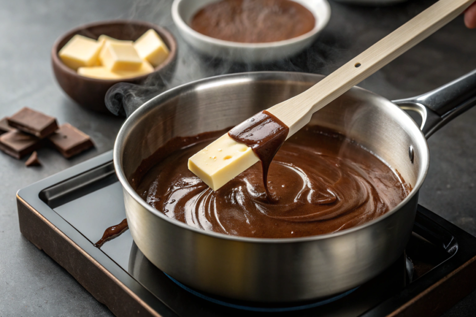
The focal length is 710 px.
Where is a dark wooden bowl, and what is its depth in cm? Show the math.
Location: (98, 86)
Edge pixels: (57, 80), (174, 38)
Size in the image = sqrt((174 - 57)**2 + (80 - 38)**2) = 124 px
Physical size ~ 9.9 cm
Distance from the camera = focal length * physical size / size in the image = 710 * 9.9 / 124 = 56.7 cm
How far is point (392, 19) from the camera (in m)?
0.731
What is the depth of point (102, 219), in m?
0.447
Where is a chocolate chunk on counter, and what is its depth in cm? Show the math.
Location: (33, 122)
Edge pixels: (8, 118), (57, 127)
Size in the image = sqrt((57 - 8)**2 + (127 - 118)**2) = 50 px
Physical size ~ 3.8 cm
Distance from the camera = focal length * physical size / size in the image = 710 * 3.8 / 50 = 54.0 cm
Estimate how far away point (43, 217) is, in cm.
43.5
